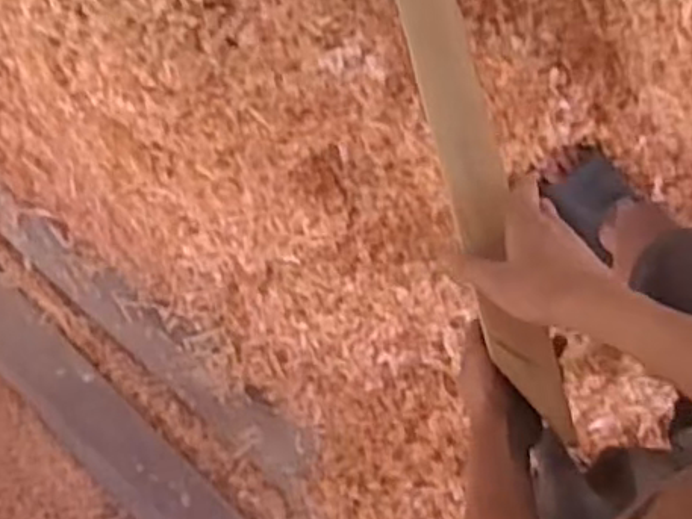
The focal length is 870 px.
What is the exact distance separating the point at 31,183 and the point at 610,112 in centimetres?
98.2

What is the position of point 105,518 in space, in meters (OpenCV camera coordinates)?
(-0.435, 0.468, 1.538)

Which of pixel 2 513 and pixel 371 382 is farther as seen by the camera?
pixel 2 513

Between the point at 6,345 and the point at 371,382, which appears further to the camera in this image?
the point at 6,345

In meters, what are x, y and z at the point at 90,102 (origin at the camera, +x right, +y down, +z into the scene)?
(-0.398, -0.243, 1.359)

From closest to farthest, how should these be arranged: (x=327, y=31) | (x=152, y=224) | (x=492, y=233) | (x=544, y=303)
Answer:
(x=544, y=303)
(x=492, y=233)
(x=327, y=31)
(x=152, y=224)

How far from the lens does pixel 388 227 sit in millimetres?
1383

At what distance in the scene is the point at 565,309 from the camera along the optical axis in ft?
1.926

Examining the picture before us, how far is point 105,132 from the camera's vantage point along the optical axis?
1.370 m

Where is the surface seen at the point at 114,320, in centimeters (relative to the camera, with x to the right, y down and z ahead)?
(-40.6, 10.7, 150.9)

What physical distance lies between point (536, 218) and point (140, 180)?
34.45 inches

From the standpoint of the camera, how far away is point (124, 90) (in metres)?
1.302

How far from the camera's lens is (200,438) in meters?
1.499

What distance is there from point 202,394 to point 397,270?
0.395 metres

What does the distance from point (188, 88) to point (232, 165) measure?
0.128m

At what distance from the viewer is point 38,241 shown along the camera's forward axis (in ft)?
4.956

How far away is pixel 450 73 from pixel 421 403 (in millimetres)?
795

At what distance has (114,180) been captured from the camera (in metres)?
1.436

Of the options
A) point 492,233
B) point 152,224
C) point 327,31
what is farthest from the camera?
point 152,224

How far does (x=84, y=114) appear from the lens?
1376mm

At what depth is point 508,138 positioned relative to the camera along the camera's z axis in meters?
1.349

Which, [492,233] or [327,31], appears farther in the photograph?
[327,31]

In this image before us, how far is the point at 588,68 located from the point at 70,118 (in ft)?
2.680
